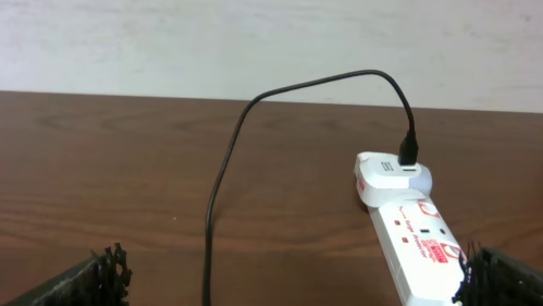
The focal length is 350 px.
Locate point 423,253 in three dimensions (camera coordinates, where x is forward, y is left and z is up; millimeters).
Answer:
(290, -128, -84)

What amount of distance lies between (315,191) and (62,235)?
0.256m

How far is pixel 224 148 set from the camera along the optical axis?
0.478m

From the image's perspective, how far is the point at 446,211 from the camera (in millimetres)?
376

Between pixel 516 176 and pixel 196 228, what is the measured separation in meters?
0.402

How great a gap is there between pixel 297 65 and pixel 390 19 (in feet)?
0.540

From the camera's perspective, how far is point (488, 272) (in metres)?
0.086

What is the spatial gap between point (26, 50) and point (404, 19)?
61.3cm

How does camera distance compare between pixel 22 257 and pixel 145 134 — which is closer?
pixel 22 257

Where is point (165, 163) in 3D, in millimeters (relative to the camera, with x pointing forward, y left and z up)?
(442, 130, -14)

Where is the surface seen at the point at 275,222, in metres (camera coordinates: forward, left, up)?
(0.356, -0.005, -0.070)

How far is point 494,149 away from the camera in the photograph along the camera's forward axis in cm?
49.9

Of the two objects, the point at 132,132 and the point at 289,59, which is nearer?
the point at 132,132

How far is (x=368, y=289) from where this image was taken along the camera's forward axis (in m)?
0.288

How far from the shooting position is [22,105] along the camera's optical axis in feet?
1.899

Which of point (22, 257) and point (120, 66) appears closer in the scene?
point (22, 257)

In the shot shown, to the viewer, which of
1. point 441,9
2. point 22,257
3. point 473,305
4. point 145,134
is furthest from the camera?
point 441,9

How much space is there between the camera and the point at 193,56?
23.21 inches

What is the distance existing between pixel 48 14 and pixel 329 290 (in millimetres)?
578

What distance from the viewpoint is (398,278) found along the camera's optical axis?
0.934 ft

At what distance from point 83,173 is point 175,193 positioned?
4.78 inches

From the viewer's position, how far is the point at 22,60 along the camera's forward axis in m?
0.596

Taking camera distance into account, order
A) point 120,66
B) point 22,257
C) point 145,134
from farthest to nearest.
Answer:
point 120,66 → point 145,134 → point 22,257
